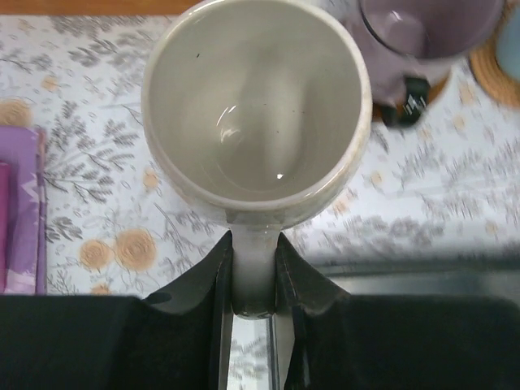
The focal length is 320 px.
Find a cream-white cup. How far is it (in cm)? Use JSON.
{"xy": [257, 97], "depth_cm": 15.2}
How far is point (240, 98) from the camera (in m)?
0.15
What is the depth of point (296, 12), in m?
0.11
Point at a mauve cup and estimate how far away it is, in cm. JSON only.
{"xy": [410, 41], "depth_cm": 26.9}
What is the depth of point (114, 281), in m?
0.29
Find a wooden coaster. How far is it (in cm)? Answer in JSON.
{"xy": [500, 87], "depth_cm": 27.1}
